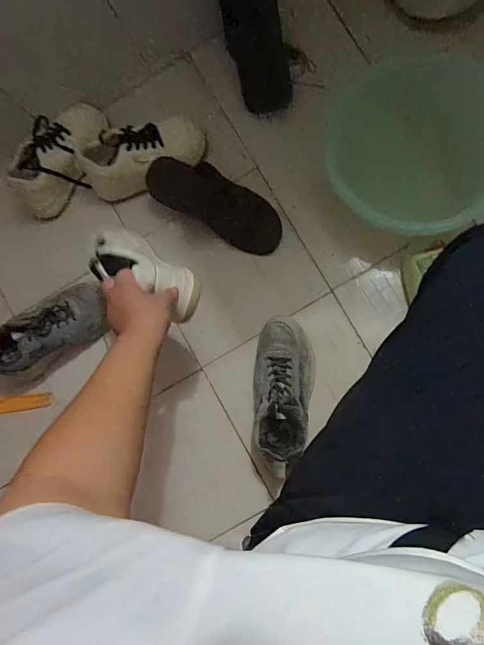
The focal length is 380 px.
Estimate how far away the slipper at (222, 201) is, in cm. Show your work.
Opposite edges: (151, 164), (281, 240)
Physical size parallel to the image plane ≈ 29.0 cm
Apparent size = √((281 - 151)² + (240 - 164)²) = 151 px
Distance = focal length · physical size / apparent size = 380 · 29.0 / 151 = 73.0 cm
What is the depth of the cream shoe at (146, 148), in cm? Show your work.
Opposite edges: (85, 181), (194, 123)
Physical size parallel to the image plane ≈ 24.6 cm
Apparent size = √((194 - 85)² + (181 - 123)²) = 123 px
Distance = focal length · physical size / apparent size = 380 · 24.6 / 123 = 76.0 cm
